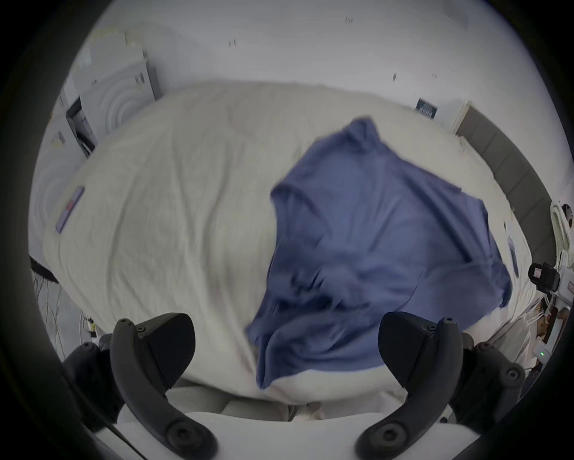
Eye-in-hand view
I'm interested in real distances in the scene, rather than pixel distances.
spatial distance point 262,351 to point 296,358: 36mm
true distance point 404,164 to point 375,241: 241mm
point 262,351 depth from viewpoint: 143mm
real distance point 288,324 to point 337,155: 291mm
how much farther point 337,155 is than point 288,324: 141mm
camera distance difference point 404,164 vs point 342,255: 105mm
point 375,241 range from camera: 217mm
